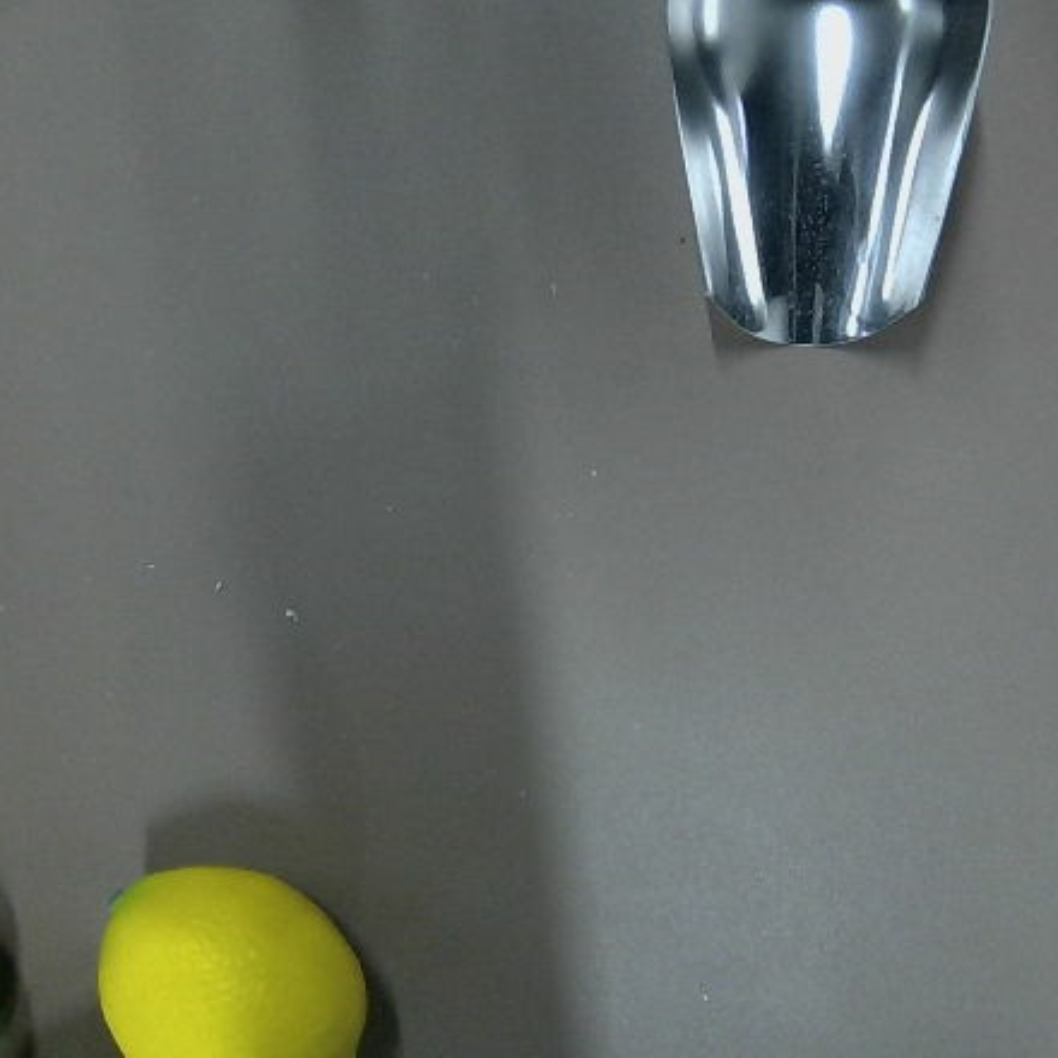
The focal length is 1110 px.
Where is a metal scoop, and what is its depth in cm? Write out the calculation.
Position in the image: (825, 22)
Opposite edges: (681, 123), (967, 123)
Span in the image = 967 - 681 = 286 px
True span ≈ 8.9 cm
Distance = focal length × true span / span in the image = 1110 × 8.9 / 286 = 34.5 cm
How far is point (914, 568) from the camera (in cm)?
37.2
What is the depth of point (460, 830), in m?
0.381
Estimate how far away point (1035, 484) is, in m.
0.369
